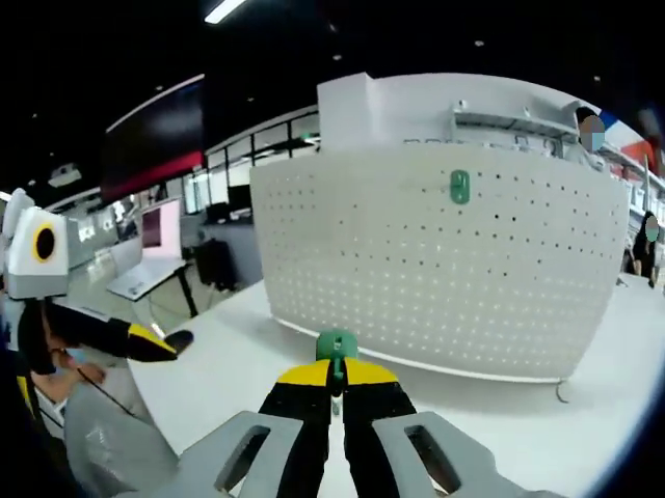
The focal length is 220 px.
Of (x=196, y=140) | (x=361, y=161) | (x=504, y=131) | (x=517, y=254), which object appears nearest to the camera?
(x=517, y=254)

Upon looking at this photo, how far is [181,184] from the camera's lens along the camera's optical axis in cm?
430.8

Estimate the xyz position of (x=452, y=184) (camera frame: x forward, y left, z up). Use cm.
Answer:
(24.4, -14.9, 9.4)

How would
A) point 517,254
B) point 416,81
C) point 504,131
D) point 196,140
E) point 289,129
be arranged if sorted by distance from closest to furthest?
point 517,254
point 196,140
point 504,131
point 416,81
point 289,129

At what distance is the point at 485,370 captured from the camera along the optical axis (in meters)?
0.288

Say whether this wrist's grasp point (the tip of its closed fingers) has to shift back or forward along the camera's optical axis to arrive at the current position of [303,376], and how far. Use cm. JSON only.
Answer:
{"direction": "back", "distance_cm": 4.3}

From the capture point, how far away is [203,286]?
2.530 meters

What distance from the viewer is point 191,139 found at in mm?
492

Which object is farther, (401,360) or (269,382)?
(401,360)

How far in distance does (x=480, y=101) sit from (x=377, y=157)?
2732 millimetres

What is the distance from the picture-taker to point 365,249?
34.2 cm

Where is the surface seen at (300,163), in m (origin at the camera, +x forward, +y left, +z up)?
(0.352, 0.061, 0.162)

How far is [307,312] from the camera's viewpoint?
46.1 cm

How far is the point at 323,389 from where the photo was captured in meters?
0.075

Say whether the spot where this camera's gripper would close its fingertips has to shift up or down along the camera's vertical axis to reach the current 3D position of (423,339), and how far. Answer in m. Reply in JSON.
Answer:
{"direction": "down", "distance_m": 0.086}

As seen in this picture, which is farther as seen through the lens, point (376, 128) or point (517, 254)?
point (376, 128)

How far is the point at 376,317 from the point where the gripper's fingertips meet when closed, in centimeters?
25.6

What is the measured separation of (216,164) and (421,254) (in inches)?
233.27

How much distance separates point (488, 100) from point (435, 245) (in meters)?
2.801

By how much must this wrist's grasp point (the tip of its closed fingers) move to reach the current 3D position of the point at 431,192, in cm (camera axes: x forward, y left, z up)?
(13.5, -11.4, 14.1)

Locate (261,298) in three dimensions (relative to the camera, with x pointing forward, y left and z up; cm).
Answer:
(64.8, 23.3, -12.8)

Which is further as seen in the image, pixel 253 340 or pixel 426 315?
pixel 253 340

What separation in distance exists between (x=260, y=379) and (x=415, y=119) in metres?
2.862

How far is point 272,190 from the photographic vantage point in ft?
1.327

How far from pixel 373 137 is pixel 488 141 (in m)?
1.404

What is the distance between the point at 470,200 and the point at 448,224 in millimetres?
45

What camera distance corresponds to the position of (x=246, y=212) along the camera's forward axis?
2876mm
